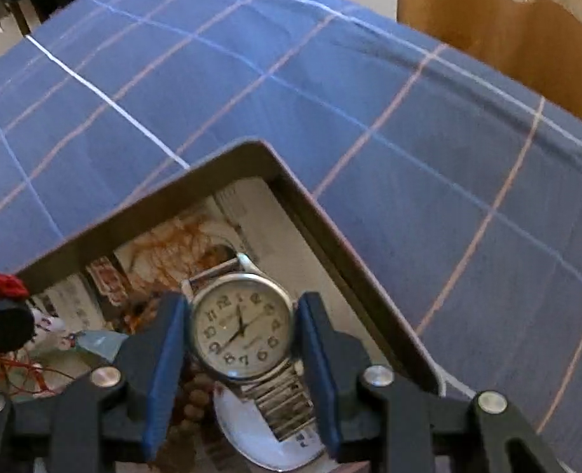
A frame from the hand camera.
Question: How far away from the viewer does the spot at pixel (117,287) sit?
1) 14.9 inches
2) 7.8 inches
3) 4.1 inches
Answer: 2

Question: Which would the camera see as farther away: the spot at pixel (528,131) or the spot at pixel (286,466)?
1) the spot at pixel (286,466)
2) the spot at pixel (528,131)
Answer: 2

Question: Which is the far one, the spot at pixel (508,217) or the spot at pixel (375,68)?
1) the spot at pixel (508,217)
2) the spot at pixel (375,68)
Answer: 2

